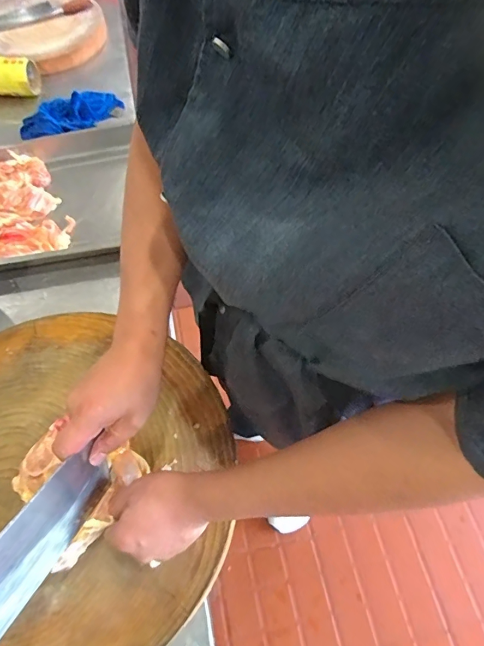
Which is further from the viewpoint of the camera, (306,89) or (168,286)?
(168,286)

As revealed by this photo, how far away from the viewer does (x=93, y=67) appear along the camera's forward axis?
1150 millimetres

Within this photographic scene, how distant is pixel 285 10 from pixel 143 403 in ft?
1.077

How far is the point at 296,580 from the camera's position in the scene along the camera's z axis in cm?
120.6

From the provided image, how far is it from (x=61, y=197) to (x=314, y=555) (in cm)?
118.5

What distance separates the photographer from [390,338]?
8.82 inches

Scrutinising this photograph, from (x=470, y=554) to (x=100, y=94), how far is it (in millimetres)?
1648

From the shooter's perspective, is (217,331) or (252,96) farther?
(217,331)

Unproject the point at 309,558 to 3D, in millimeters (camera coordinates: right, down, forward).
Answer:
(199, 697, 1243)

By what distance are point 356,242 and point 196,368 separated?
0.420 metres

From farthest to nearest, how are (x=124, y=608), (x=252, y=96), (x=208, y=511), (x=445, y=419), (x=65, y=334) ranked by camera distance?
(x=65, y=334), (x=124, y=608), (x=208, y=511), (x=445, y=419), (x=252, y=96)

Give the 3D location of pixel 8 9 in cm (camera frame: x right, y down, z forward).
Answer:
(-69.8, -93.4, 122.1)

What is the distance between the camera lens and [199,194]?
282mm

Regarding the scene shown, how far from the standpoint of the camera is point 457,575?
4.024 feet

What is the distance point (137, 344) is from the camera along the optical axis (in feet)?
1.353

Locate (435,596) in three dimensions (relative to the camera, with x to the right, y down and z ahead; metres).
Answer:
(0.543, 0.768, 1.192)

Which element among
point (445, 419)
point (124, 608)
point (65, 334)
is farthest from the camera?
point (65, 334)

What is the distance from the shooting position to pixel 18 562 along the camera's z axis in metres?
0.353

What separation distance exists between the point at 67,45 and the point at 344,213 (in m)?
1.298

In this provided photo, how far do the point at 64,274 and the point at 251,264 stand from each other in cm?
64.9

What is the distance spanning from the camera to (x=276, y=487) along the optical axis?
37.3 centimetres

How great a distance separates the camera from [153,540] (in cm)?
41.6

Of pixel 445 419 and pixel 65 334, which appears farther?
pixel 65 334
